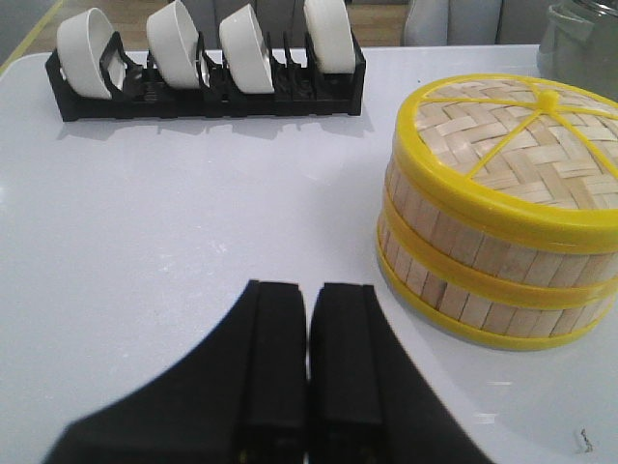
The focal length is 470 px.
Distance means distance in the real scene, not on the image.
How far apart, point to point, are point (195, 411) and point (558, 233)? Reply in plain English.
Best guess: 11.7 inches.
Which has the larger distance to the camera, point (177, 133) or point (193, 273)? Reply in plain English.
It's point (177, 133).
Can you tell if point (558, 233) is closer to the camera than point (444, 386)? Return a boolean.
true
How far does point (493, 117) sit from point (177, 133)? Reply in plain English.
Straight line: 16.0 inches.
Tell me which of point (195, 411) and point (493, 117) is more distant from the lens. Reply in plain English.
Point (493, 117), I'd say.
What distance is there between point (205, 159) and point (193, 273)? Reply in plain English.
About 7.3 inches, straight-line.
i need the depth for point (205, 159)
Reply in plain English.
22.9 inches.
